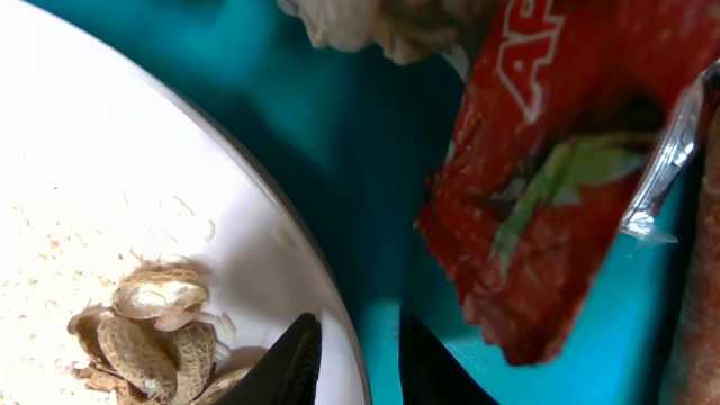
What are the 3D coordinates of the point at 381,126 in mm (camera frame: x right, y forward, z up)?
(4, 79, 17)

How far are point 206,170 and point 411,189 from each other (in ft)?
0.156

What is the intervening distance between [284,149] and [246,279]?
1.38 inches

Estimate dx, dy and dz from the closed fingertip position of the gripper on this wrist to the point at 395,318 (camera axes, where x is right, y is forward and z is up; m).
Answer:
(0.010, 0.000, 0.004)

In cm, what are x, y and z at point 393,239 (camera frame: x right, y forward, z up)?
(0.8, 8.8, -0.8)

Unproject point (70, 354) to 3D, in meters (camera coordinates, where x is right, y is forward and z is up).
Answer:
(-0.077, 0.096, -0.040)

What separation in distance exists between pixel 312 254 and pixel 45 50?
0.246 feet

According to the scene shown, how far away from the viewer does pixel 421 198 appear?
0.084 metres

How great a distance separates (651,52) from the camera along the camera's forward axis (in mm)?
26

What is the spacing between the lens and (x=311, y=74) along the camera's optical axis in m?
0.078

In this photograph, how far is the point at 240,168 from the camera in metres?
0.084

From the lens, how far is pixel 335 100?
79 mm

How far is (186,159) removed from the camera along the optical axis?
0.277 ft

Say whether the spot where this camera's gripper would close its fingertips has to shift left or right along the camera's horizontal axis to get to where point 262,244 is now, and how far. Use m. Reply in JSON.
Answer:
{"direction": "left", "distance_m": 0.023}

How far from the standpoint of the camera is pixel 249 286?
0.094 m

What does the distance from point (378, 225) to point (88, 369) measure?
86 mm

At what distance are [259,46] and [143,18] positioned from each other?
2.7 centimetres

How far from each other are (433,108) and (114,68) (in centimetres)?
7.1

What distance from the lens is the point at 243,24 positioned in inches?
3.02

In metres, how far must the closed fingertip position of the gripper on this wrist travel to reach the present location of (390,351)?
0.012

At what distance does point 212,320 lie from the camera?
9.7 centimetres
